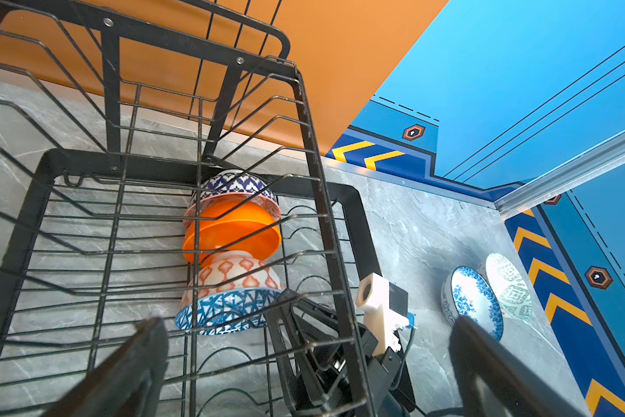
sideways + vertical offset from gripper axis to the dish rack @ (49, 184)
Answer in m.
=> To center the dish rack @ (49, 184) on the tool axis, the gripper moves 0.283 m to the left and 0.073 m down.
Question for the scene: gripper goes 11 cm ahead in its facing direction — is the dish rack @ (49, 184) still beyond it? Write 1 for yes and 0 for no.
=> 1
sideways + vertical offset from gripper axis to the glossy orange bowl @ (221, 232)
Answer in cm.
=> It's 9.6 cm to the left and 11.9 cm down in the gripper's frame.
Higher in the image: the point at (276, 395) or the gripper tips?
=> The gripper tips are higher in the image.
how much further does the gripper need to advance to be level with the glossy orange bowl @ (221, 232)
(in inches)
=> Something like 7.9 in.
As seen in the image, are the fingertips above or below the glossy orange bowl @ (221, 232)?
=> In the image, the fingertips are below the glossy orange bowl @ (221, 232).
